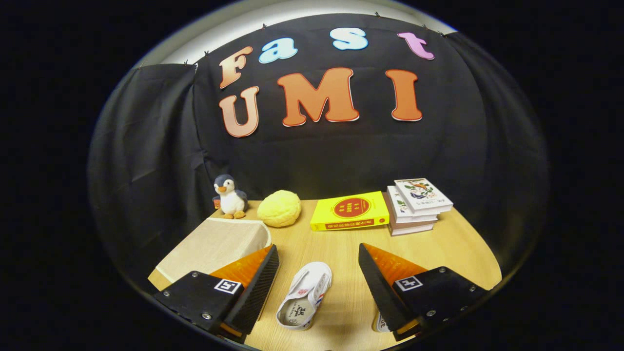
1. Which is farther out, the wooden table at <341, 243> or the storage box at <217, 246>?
the wooden table
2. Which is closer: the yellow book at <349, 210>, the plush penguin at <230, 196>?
the yellow book
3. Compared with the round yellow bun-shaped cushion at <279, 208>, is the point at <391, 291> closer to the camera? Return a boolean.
true
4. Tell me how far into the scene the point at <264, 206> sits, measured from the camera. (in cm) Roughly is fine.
53 centimeters
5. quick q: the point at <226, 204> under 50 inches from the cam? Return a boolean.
true
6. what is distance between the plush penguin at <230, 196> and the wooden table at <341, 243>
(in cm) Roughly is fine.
50 centimeters
